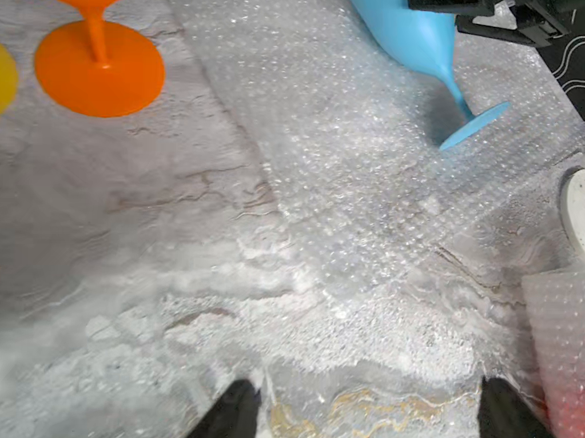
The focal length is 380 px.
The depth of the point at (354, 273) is 290 millimetres.
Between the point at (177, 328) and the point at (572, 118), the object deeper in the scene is the point at (572, 118).
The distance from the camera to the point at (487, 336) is 299 millimetres.
